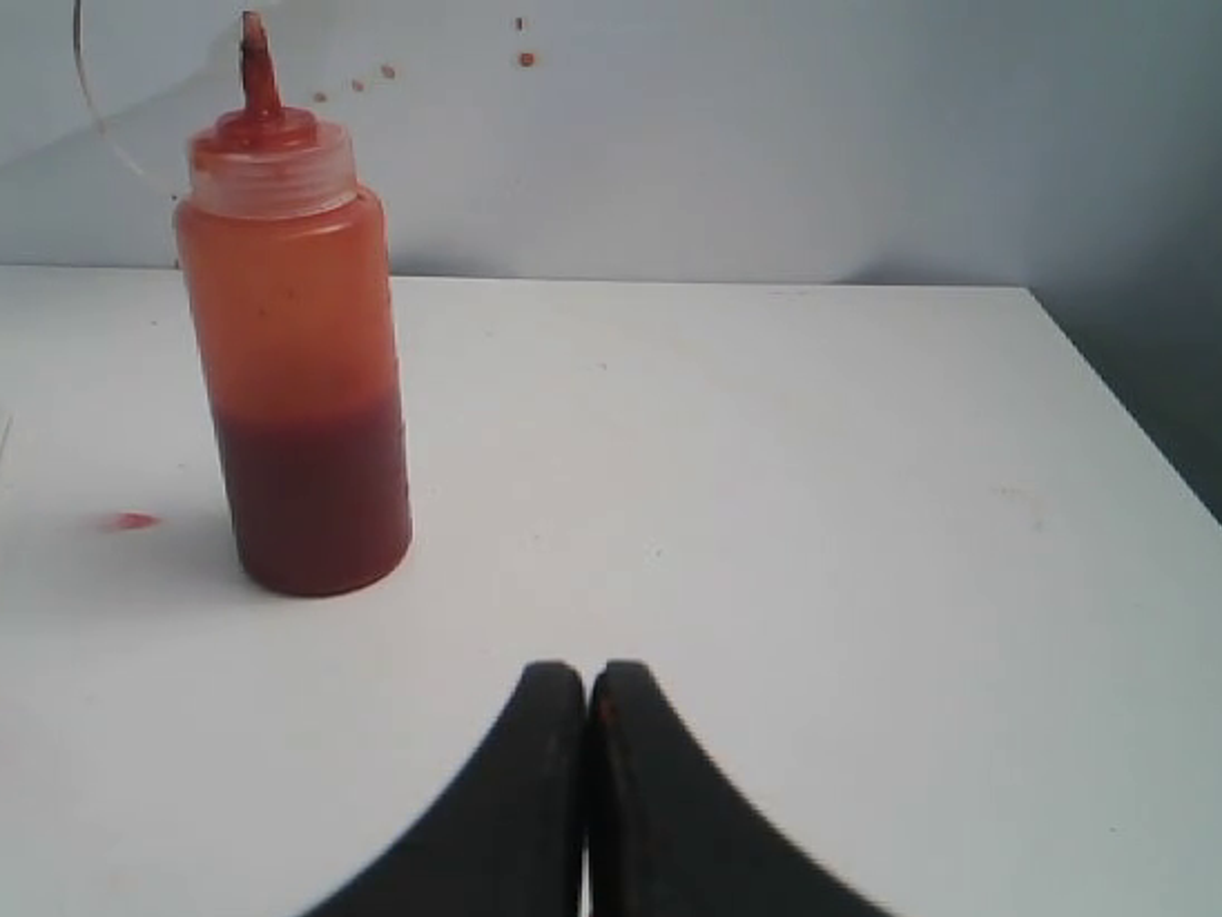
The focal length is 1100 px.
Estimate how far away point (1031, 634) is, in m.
0.43
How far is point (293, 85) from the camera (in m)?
0.67
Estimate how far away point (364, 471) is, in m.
0.43
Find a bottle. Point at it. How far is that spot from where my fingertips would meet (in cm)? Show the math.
Where the fingertips would meet: pixel (584, 799), depth ≈ 12.0 cm
Bottle: pixel (295, 338), depth ≈ 38.4 cm
Ahead = object depth - fingertip depth = 38.4 - 12.0 = 26.4 cm
Right of the fingertips ≈ -9.8 cm
Down from the fingertips ≈ -8.7 cm
Straight-line distance = sqrt(ahead^2 + right^2 + down^2) = sqrt(26.4^2 + (-9.8)^2 + (-8.7)^2) = 29.5 cm
